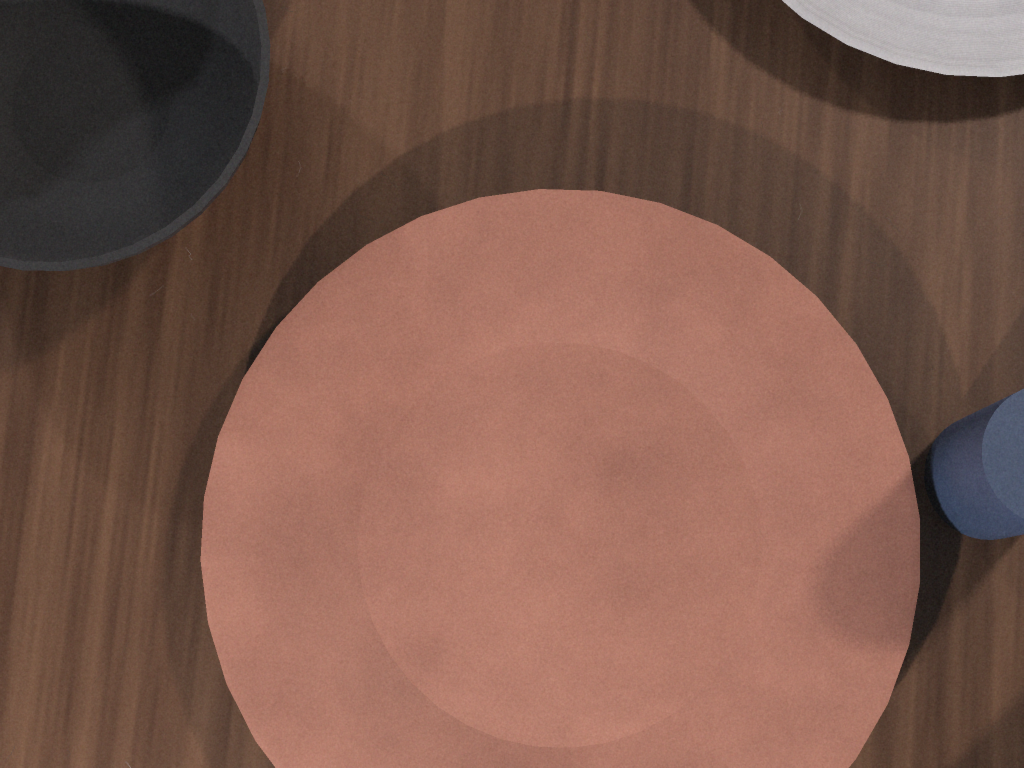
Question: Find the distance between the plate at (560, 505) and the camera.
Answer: 24 inches

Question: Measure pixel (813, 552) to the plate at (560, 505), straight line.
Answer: 3 inches

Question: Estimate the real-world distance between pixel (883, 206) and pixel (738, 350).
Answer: 3 inches

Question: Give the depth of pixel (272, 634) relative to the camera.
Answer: 23 inches

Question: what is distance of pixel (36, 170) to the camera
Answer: 25 inches

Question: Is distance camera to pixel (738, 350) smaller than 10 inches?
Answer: nope

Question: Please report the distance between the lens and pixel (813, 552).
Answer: 24 inches

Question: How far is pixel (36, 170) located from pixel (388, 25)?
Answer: 5 inches

